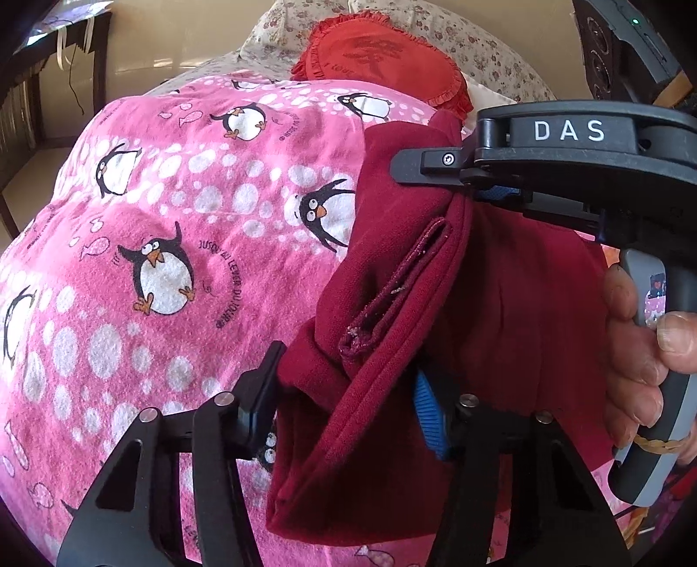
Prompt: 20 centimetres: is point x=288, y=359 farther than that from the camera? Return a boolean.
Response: False

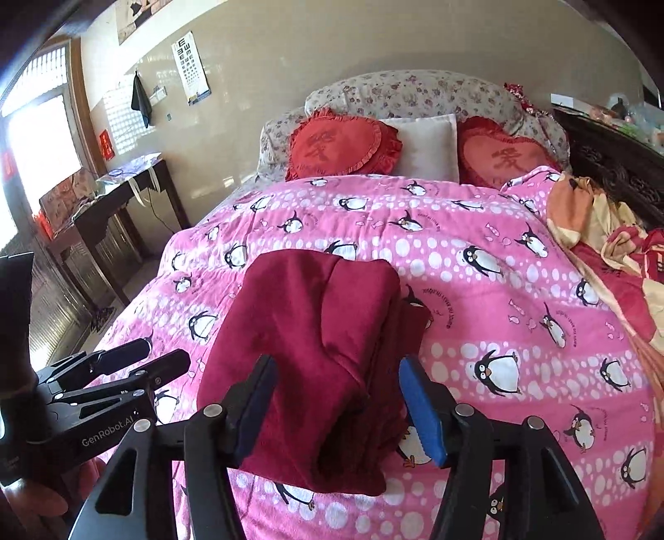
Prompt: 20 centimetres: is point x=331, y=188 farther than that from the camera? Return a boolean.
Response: True

